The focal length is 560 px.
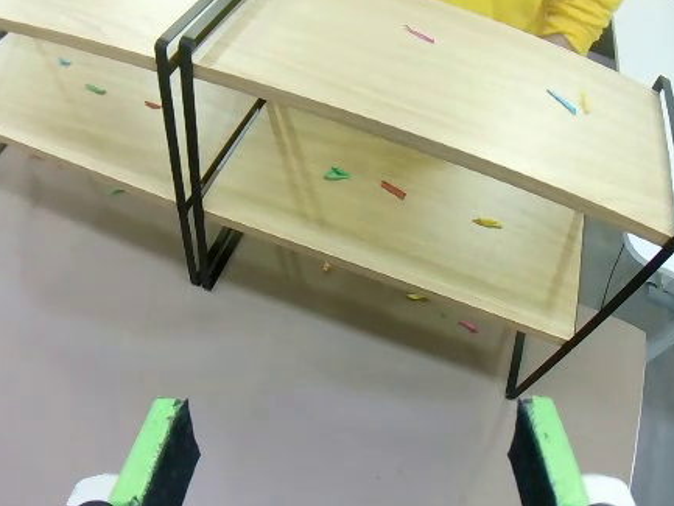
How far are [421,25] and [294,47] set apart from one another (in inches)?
4.68

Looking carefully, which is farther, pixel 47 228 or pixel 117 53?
pixel 47 228

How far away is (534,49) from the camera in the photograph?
1.530 ft

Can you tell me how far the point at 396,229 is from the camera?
558 mm

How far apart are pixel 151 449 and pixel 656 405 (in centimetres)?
178.3

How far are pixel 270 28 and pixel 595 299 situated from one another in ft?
4.74

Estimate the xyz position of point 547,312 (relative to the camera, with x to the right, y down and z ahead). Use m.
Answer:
(0.209, 0.059, 0.529)

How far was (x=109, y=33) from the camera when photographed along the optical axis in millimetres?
407

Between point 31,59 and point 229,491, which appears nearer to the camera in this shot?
point 229,491

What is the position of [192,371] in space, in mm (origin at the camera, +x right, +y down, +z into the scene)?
(-165, 134, 614)

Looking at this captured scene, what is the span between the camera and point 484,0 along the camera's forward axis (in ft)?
2.12

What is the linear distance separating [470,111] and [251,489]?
0.43m

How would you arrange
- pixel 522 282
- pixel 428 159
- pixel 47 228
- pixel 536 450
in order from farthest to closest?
pixel 47 228, pixel 428 159, pixel 522 282, pixel 536 450

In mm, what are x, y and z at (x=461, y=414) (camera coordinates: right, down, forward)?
(145, 189, 626)

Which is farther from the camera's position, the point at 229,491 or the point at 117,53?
the point at 229,491

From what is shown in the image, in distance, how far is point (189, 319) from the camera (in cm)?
64.9

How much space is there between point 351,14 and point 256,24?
83 millimetres

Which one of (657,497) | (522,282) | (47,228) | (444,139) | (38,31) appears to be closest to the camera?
(444,139)

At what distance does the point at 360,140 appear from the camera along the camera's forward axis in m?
0.62

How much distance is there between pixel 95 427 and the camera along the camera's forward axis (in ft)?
1.84

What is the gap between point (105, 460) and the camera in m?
0.55

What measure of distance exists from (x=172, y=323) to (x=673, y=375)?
5.284 feet

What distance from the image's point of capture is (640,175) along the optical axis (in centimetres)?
39.7
